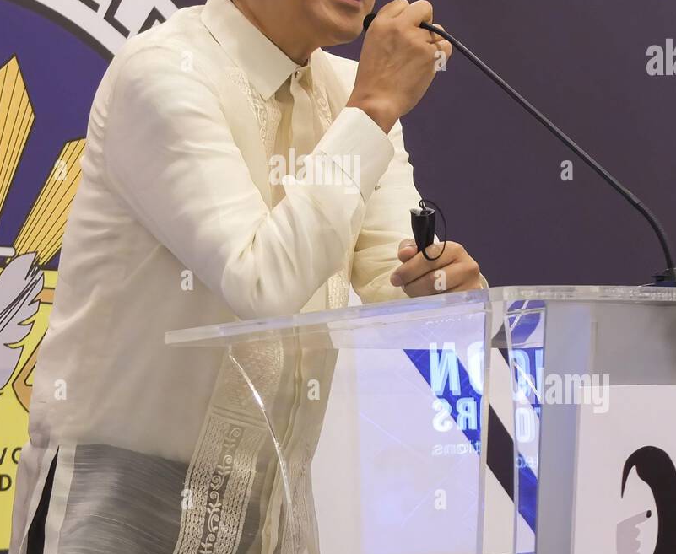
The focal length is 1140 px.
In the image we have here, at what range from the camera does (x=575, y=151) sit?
1283 mm

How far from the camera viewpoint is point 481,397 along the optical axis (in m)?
1.04

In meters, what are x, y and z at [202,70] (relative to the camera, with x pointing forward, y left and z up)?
(1.52, 0.18, 0.28)

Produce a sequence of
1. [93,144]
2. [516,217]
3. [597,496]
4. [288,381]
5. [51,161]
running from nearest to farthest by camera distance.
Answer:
[597,496] < [288,381] < [93,144] < [51,161] < [516,217]

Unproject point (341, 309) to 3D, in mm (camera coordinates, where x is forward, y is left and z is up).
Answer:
(1099, -3, -31)

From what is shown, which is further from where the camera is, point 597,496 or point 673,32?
point 673,32

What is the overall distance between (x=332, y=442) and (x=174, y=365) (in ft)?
1.00

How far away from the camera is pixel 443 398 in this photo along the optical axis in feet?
3.87

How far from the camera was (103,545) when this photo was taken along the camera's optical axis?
55.4 inches

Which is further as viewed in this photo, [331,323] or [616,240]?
[616,240]

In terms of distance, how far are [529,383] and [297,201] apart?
1.38 ft

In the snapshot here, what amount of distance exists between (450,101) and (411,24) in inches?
69.7

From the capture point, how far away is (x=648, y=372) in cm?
108

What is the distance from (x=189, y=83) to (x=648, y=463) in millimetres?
743

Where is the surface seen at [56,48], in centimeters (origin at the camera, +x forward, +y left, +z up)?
(251, 63, 51)

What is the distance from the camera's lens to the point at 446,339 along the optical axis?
3.73 ft

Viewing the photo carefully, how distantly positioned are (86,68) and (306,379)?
58.8 inches

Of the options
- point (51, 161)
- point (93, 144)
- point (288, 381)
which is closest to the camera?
point (288, 381)

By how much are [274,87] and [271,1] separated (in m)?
0.13

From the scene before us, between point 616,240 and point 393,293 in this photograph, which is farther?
point 616,240

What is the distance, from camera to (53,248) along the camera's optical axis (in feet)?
8.20

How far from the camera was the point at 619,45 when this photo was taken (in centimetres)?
363

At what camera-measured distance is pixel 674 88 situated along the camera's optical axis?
3827 millimetres
